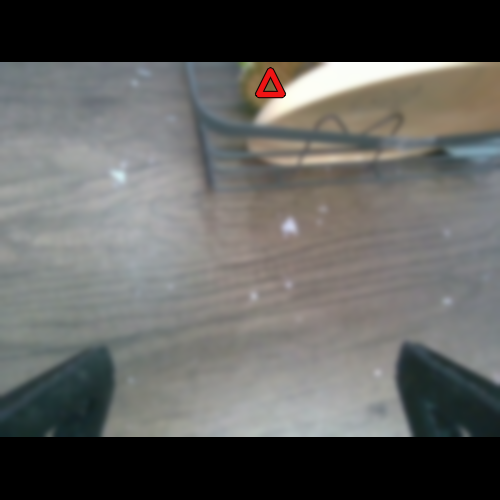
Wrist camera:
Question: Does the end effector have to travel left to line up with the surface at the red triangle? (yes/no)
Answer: No.

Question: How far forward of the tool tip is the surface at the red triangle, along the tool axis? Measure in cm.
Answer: 23.7 cm.

